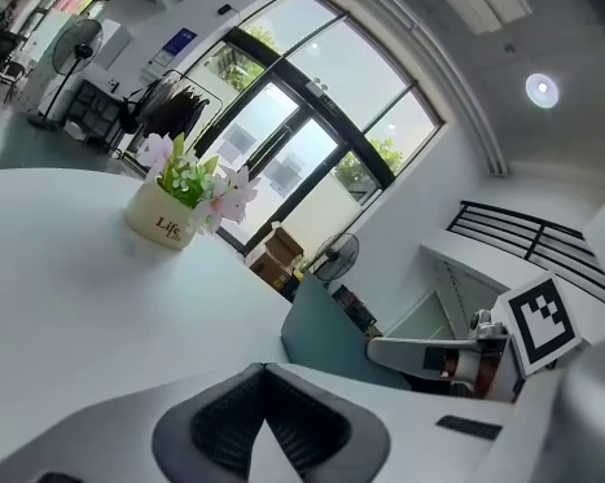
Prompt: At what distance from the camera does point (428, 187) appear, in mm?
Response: 3278

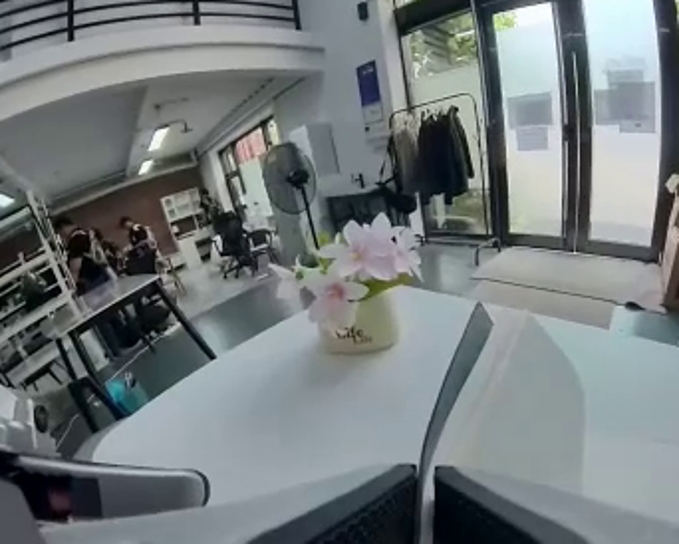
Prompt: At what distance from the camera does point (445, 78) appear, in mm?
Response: 2768

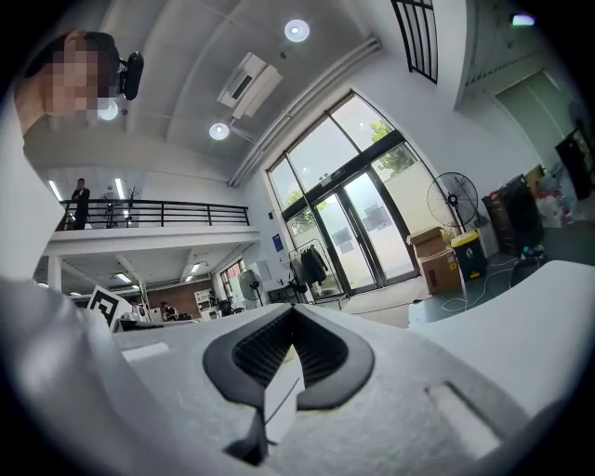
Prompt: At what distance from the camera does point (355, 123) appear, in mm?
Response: 2661

